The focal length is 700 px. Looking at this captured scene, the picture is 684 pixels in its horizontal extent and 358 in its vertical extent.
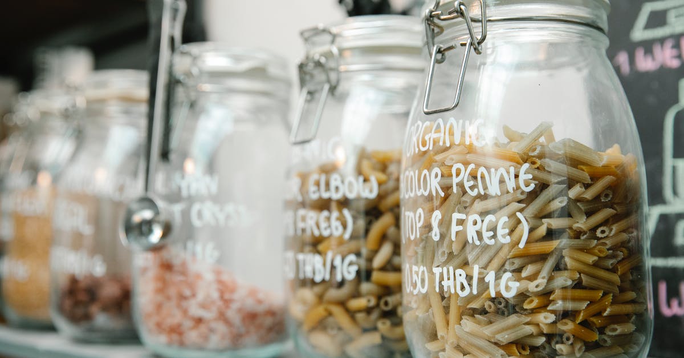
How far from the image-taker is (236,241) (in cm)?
64

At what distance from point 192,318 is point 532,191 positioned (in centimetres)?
35

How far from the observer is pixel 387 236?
20.5 inches

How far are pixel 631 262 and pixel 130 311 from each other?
0.54 meters

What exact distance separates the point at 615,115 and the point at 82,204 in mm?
591

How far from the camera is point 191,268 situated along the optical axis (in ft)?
2.08

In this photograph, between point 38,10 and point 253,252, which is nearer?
point 253,252

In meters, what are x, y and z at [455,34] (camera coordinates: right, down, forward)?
(0.07, -0.09, 0.45)

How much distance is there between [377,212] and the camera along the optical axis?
53cm

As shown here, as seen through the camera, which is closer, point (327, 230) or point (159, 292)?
point (327, 230)

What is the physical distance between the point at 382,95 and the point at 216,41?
0.52m

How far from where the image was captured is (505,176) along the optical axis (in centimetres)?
38

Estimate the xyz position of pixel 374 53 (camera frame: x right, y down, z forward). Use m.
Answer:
(0.03, -0.10, 0.56)

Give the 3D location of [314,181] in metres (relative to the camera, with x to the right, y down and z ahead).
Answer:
(-0.02, 0.00, 0.56)

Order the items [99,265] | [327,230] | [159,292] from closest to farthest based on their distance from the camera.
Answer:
[327,230], [159,292], [99,265]

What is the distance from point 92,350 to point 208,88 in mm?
293

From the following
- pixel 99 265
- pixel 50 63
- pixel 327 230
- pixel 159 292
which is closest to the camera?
pixel 327 230

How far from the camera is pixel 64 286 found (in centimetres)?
77

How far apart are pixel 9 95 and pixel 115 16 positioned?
477 mm

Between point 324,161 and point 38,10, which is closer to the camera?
point 324,161

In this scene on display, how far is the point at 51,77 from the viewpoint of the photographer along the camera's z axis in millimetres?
1156

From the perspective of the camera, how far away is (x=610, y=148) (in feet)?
1.34

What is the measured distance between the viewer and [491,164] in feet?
1.27
